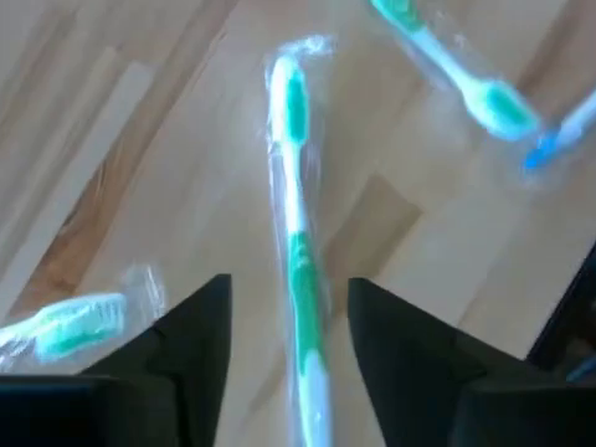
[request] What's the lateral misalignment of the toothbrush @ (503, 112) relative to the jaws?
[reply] right: 0.098 meters
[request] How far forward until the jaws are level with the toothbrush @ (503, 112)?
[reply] about 0.082 meters
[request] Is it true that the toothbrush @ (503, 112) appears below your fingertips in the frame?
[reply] no
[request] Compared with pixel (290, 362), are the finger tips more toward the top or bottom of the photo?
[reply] top
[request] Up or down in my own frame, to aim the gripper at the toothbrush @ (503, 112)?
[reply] up
